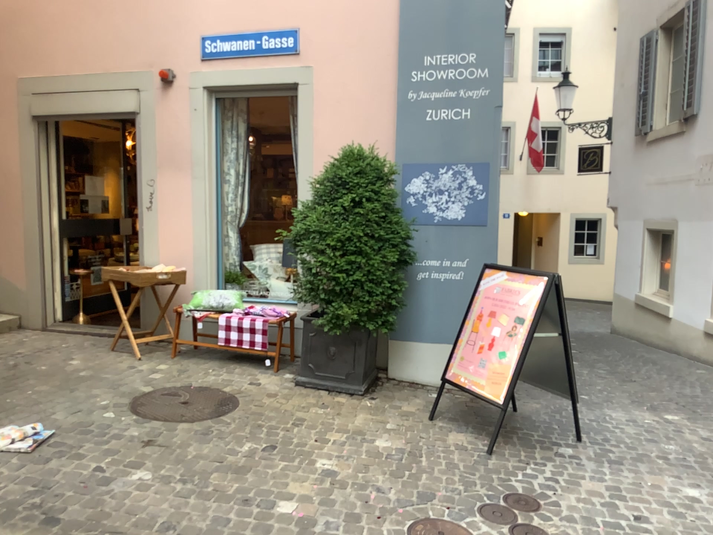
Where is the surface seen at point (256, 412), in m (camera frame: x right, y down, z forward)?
(-0.63, 0.96, 3.93)

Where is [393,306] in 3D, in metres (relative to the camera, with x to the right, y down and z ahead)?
(0.31, 0.28, 4.29)

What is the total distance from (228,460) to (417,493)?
1.02 meters

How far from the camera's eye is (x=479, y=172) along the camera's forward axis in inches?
182

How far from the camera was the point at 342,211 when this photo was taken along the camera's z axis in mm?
4215

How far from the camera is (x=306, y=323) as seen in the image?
4.37 m

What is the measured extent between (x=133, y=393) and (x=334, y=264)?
5.47ft

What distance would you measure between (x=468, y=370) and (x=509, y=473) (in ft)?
2.51

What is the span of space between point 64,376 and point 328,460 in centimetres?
237

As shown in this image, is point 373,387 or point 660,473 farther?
point 373,387

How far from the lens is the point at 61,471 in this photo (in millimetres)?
2891

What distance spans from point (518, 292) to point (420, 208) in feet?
4.16

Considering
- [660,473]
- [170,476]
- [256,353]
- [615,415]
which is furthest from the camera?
[256,353]

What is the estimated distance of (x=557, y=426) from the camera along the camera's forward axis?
4.06 m

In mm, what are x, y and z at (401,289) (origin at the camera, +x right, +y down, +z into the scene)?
(367, 160, 4297)

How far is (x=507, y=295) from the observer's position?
152 inches

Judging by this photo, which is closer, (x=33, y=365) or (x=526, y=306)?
(x=526, y=306)

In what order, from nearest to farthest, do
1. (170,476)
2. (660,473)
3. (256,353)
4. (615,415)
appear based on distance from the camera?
(170,476), (660,473), (615,415), (256,353)

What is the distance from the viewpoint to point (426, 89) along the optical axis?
4715 mm

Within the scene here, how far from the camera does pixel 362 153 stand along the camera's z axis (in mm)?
4289

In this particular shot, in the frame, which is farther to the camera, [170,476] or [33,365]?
[33,365]

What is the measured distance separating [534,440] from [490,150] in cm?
218

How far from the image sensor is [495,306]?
389 cm
